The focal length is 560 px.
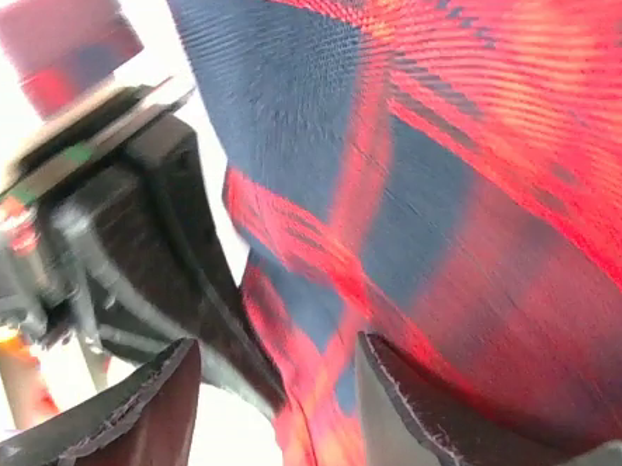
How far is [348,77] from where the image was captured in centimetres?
10.4

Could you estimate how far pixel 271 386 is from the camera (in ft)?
0.702

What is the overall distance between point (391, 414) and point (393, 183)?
0.043 m

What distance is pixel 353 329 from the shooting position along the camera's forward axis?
0.490 feet

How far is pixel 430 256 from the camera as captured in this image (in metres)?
0.105

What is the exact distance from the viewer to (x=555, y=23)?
0.230 ft

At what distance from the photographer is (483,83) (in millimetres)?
81

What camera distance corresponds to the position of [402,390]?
0.098m

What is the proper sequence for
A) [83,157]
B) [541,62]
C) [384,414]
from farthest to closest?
1. [83,157]
2. [384,414]
3. [541,62]

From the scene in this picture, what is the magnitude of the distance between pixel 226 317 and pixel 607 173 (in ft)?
0.506

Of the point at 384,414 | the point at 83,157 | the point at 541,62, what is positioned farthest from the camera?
the point at 83,157

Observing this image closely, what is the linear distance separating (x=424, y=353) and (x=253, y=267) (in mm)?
92

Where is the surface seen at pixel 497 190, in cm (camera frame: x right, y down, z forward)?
(2.9, -0.7, 8.6)

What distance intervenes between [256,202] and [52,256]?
0.070 meters

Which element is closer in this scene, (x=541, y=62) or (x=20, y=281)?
(x=541, y=62)

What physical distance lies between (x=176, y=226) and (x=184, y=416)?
75 millimetres

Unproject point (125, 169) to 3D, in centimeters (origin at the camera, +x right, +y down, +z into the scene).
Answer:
(-5.6, -1.9, 16.6)

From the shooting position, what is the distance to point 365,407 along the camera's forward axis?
12.4cm

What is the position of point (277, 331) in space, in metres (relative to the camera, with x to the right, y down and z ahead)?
(-0.012, 0.036, 0.201)

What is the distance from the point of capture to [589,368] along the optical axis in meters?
0.082

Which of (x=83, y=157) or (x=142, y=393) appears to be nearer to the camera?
(x=142, y=393)

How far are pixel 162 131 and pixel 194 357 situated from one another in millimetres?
75

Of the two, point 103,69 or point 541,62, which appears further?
point 103,69
